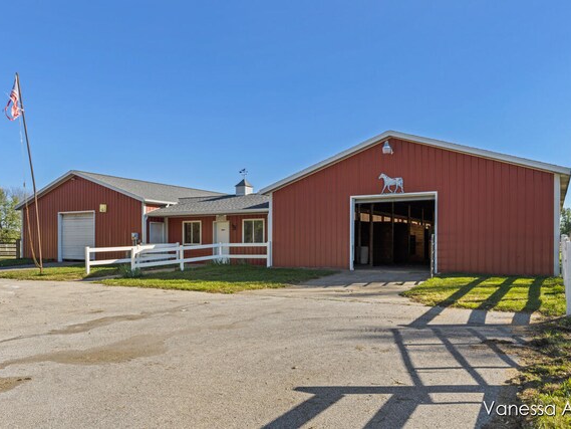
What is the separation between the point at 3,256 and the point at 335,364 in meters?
30.9

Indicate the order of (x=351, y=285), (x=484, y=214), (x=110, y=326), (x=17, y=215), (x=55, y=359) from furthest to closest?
(x=17, y=215) > (x=484, y=214) > (x=351, y=285) > (x=110, y=326) > (x=55, y=359)

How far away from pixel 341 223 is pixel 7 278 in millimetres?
10807

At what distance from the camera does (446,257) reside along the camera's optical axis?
13745 mm

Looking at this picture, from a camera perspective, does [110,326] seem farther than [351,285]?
No

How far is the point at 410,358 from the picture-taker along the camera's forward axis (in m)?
4.76

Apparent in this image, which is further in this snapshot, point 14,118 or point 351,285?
point 14,118

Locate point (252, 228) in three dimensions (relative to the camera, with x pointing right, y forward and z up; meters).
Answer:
(-1.38, 18.93, -0.59)

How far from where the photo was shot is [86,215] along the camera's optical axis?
21.2 metres

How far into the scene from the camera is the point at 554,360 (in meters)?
4.59

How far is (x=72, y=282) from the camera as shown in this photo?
13013 millimetres

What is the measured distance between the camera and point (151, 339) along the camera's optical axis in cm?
574

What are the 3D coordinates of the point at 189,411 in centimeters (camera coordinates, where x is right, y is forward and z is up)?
(-73, 341, -148)

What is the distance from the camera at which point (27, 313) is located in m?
7.69

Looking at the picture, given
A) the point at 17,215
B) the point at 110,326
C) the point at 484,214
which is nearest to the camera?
the point at 110,326

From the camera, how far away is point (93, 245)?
68.1ft

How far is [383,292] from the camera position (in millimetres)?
9914

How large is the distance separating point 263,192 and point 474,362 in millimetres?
12532

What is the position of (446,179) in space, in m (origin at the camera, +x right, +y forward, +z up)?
(4.80, 13.71, 1.05)

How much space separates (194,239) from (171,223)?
1.42m

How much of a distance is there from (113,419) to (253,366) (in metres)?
1.57

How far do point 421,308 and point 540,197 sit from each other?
22.9 ft
